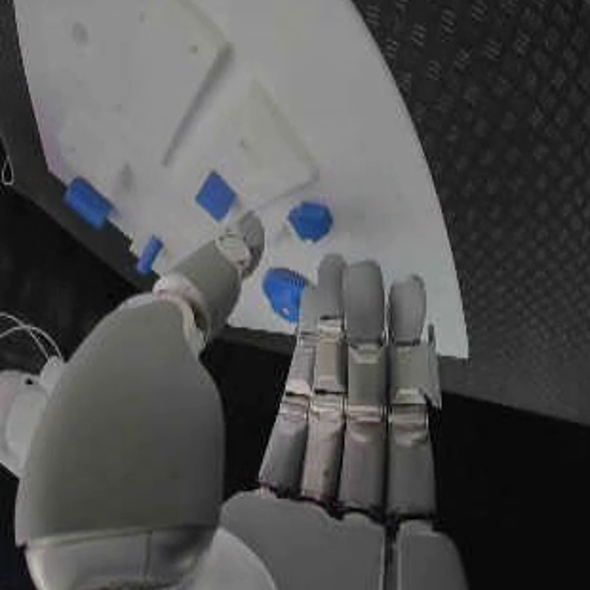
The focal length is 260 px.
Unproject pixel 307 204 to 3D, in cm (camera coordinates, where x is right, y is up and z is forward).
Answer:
(0.8, 4.4, 15.6)

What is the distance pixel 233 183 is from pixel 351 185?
7.3 centimetres

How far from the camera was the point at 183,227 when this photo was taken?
23.9cm

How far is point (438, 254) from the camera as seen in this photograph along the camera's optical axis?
142 millimetres

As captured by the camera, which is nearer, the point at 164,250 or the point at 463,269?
the point at 463,269

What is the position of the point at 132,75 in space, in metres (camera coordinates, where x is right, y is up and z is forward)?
(-0.088, 0.110, 0.114)

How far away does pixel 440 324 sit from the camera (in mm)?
182

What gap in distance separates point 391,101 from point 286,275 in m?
0.14

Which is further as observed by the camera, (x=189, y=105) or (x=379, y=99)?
(x=189, y=105)

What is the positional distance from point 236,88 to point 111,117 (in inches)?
4.48

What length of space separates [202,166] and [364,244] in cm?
11.3

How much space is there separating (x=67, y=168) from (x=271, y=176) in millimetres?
293

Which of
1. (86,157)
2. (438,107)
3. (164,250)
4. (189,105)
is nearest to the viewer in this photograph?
(438,107)

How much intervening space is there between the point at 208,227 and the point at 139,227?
0.427 feet

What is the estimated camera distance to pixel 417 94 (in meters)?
0.09

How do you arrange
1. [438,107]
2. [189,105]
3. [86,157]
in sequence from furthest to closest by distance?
[86,157] > [189,105] > [438,107]

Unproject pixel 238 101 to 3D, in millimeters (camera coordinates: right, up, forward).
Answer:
(-24, 77, 113)

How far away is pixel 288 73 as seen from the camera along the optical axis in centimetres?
10.3

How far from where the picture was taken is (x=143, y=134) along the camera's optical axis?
6.05 inches

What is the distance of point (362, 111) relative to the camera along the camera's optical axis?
105 millimetres

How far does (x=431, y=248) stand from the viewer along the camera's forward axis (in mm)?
142

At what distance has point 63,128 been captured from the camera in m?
0.17
